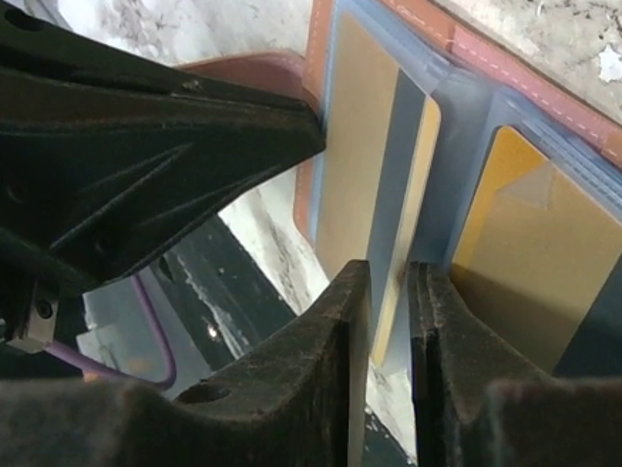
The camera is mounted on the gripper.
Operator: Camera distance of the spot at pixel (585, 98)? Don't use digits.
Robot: one hundred seven millimetres
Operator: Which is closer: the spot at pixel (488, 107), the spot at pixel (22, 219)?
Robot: the spot at pixel (488, 107)
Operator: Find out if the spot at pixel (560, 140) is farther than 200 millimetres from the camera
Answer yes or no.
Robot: no
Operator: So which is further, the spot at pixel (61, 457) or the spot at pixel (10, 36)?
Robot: the spot at pixel (10, 36)
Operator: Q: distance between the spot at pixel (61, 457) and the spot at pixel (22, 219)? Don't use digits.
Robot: one hundred fifty-two millimetres
